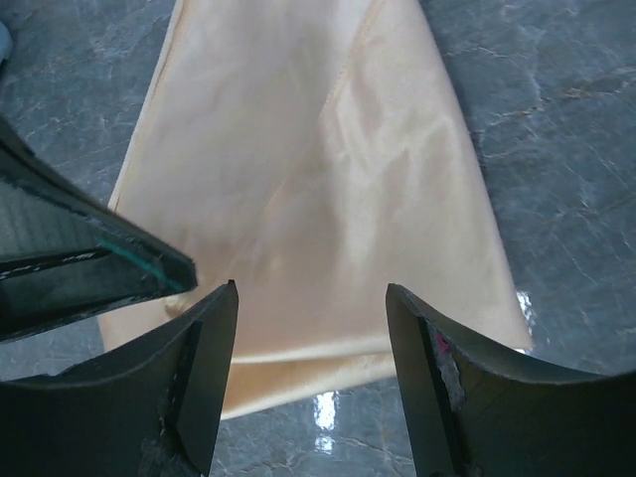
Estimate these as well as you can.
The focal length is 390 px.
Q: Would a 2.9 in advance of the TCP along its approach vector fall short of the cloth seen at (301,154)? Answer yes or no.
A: Yes.
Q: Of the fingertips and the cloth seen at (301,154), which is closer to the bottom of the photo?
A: The fingertips.
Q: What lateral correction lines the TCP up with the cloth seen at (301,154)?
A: Left by 0.3 in.
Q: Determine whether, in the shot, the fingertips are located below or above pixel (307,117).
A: Below.
